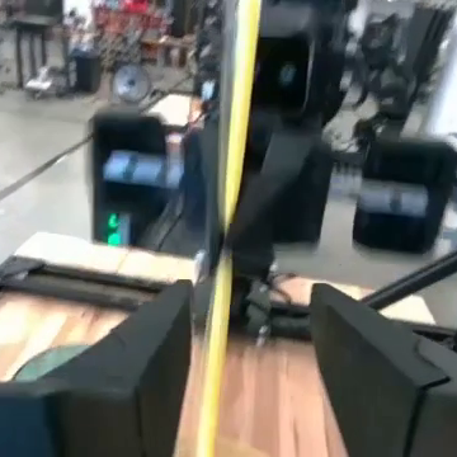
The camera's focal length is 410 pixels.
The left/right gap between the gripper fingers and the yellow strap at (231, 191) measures 7 mm left.
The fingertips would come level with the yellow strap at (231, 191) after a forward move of 76 mm.
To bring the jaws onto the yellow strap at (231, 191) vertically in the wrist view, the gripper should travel 11 mm up.
